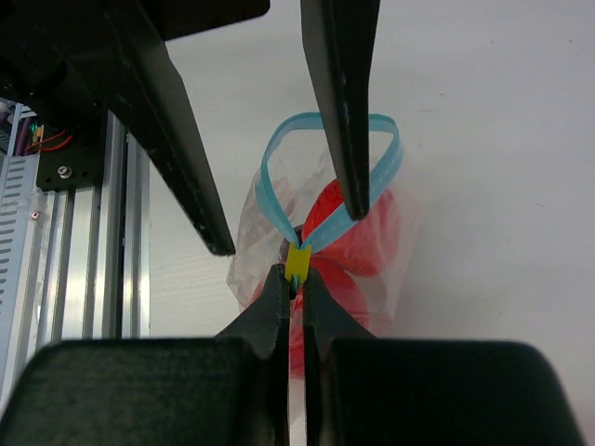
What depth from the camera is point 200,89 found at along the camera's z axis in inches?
17.27

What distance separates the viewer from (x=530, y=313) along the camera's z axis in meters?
0.32

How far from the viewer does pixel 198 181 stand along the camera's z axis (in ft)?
0.32

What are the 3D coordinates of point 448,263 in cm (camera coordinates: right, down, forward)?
(13.8, 3.4, 34.1)

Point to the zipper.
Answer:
(270, 187)

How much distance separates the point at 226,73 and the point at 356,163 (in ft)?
1.31

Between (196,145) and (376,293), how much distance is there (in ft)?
0.85

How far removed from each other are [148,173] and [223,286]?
159 millimetres

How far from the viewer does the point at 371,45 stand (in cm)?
8.5

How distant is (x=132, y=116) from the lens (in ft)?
0.28

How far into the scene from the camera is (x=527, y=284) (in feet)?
1.08

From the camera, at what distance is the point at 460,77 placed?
1.388 feet

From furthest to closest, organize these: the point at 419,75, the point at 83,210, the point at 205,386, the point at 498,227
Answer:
1. the point at 419,75
2. the point at 83,210
3. the point at 498,227
4. the point at 205,386

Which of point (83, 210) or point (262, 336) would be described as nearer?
point (262, 336)

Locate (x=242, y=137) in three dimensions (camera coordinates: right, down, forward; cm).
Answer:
(-6.6, -10.0, 40.8)

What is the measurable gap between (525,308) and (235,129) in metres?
0.34

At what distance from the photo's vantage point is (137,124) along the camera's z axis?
86 mm

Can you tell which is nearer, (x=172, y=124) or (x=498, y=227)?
(x=172, y=124)
